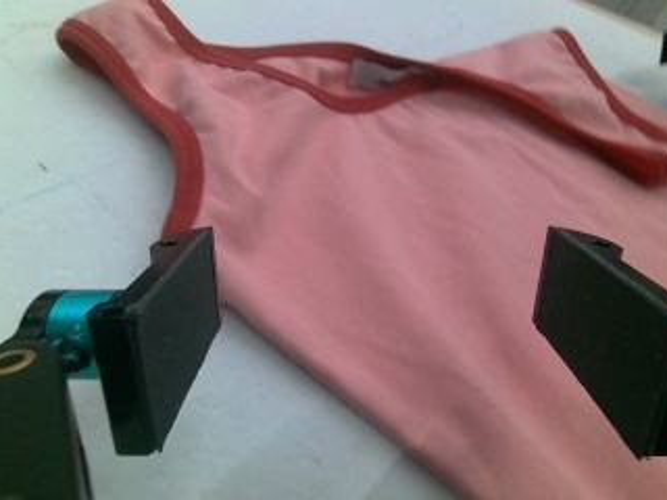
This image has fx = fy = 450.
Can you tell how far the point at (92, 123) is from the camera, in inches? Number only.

7.1

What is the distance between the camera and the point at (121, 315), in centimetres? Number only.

6.5

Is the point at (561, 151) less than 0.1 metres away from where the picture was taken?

no

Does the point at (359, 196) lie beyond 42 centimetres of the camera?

no

